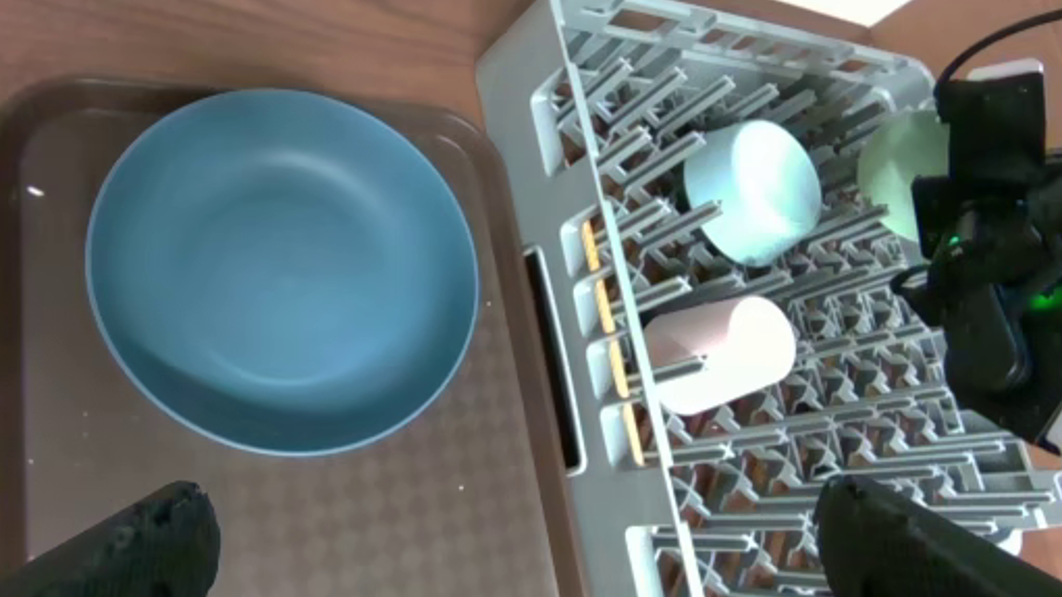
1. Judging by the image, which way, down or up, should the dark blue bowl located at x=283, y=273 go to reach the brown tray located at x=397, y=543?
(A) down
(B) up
A
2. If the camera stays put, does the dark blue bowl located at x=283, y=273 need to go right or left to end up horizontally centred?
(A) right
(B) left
A
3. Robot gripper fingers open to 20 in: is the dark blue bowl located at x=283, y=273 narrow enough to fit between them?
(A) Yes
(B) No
A
